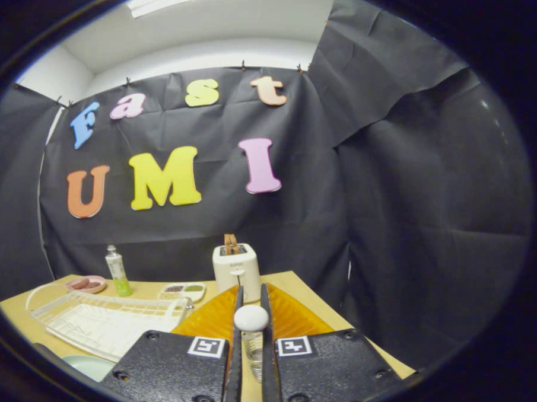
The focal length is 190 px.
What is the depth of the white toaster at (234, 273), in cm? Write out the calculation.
Real size ~ 11.9 cm
Edges: (215, 276), (258, 270)
Apparent size = sqrt((258 - 215)**2 + (276 - 270)**2) = 43 px
Distance from the camera = focal length * real size / apparent size = 190 * 11.9 / 43 = 52.6 cm
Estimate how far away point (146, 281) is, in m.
0.74
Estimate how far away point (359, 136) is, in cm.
66.7
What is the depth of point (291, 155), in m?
0.90
